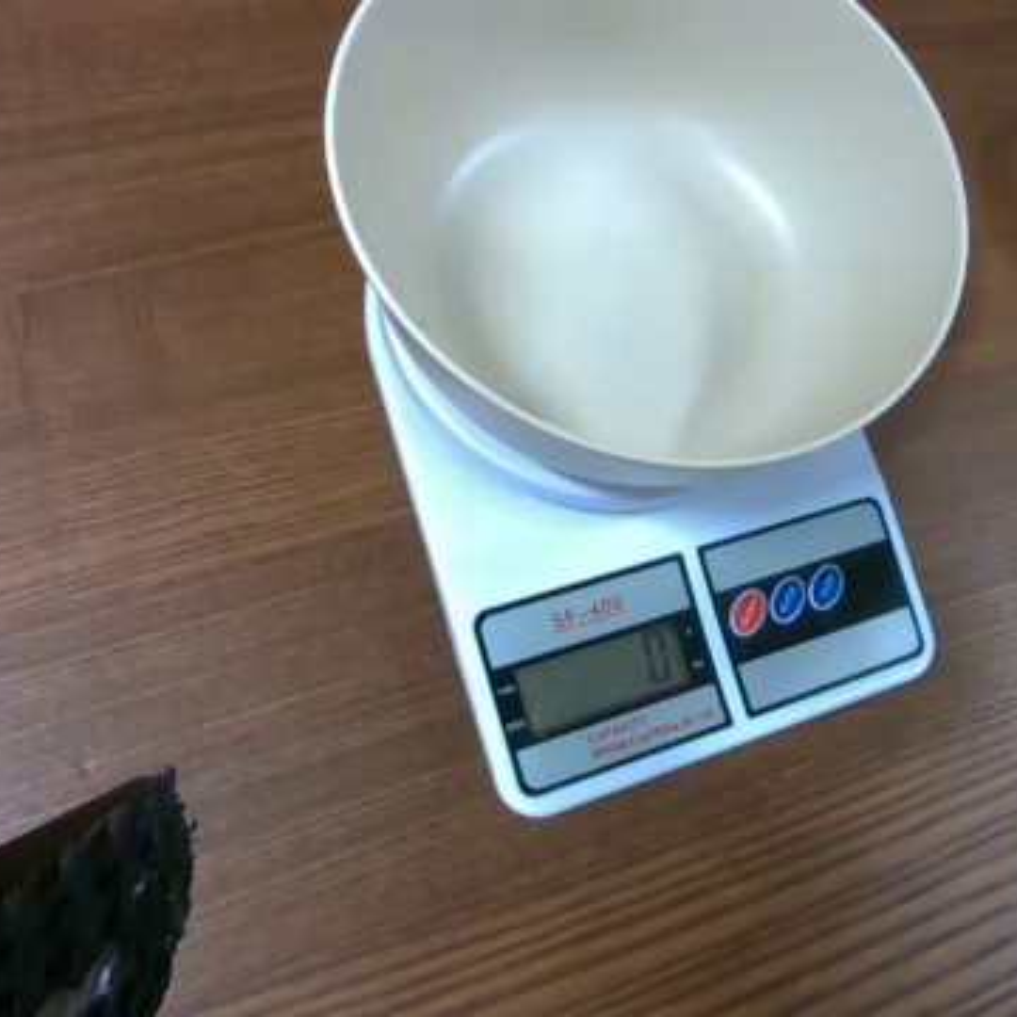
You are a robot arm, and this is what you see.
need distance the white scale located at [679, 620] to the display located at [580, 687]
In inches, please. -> roughly 1.5 in
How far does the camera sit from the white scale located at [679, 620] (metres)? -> roughly 0.283 m
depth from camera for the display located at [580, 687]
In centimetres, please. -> roughly 27.1 cm
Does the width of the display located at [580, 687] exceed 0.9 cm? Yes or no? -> yes
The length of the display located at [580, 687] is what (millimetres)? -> roughly 49 mm
